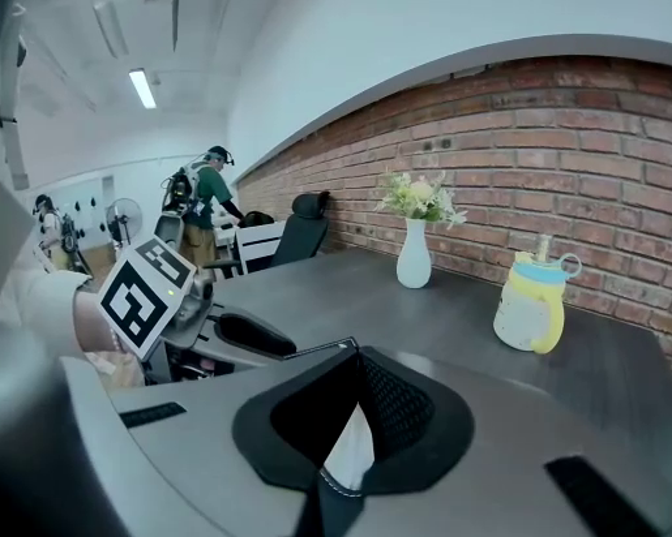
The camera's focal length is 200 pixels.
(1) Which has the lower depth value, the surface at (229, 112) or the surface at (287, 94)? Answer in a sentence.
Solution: Between the surface at (229, 112) and the surface at (287, 94), the lens is nearest to the surface at (287, 94).
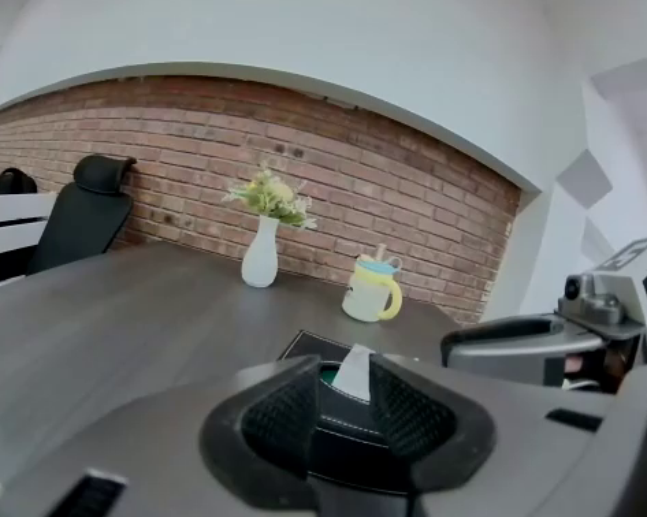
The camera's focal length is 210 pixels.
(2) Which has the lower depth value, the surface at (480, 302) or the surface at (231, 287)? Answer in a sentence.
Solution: Between the surface at (480, 302) and the surface at (231, 287), the lens is nearest to the surface at (231, 287).
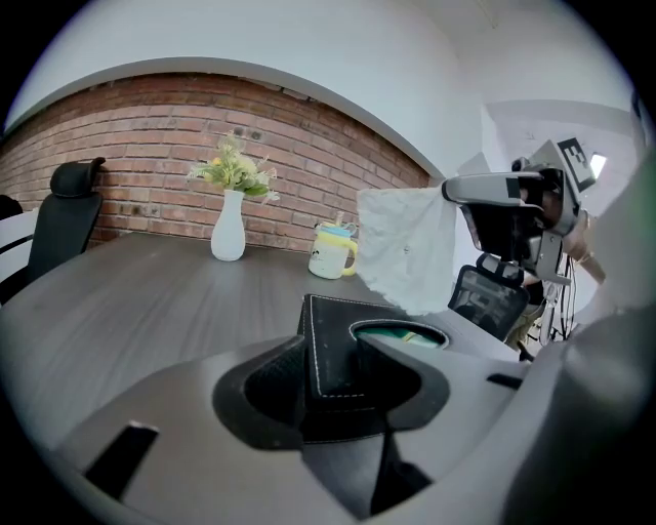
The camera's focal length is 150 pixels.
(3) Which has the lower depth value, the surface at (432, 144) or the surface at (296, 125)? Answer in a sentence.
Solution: Between the surface at (432, 144) and the surface at (296, 125), the lens is nearest to the surface at (296, 125).
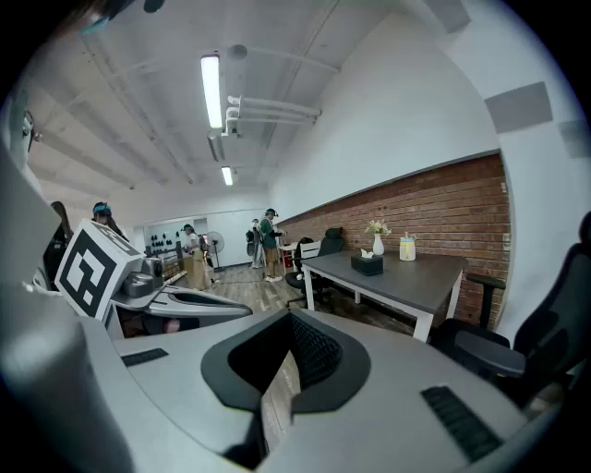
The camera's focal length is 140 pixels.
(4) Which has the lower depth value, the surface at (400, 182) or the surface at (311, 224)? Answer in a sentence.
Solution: Between the surface at (400, 182) and the surface at (311, 224), the lens is nearest to the surface at (400, 182).
